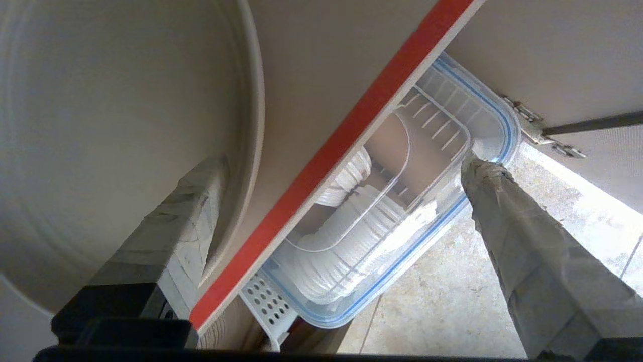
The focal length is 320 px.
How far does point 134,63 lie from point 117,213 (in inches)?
3.22

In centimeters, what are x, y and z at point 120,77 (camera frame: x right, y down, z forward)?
(-11.2, -5.8, 17.7)

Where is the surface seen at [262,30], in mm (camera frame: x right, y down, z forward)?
(-27, -66, 140)

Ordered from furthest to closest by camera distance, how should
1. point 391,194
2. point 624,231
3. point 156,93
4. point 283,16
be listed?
point 624,231 > point 391,194 > point 156,93 > point 283,16

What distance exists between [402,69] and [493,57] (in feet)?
0.711

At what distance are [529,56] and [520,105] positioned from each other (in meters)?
0.136

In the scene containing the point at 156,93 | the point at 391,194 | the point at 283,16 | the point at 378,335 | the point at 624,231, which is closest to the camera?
the point at 283,16

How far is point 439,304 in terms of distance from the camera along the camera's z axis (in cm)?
61.8

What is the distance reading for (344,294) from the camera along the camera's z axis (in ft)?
1.170

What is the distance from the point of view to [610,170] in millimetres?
341

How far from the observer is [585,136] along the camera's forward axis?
289mm

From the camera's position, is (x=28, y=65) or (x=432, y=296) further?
(x=432, y=296)

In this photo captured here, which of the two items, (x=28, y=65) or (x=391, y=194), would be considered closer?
(x=28, y=65)

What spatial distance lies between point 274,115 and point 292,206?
0.040 metres

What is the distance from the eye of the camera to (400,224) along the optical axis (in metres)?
0.329

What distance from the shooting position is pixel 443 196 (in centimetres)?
30.6

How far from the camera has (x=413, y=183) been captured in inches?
13.10

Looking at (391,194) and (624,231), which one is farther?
(624,231)

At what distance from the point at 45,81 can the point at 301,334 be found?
0.460 m

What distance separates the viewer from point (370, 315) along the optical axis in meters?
0.673

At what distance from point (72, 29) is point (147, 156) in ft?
0.275

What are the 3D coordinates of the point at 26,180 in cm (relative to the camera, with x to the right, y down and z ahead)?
(-16.7, -0.1, 17.9)

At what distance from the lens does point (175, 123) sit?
165 mm
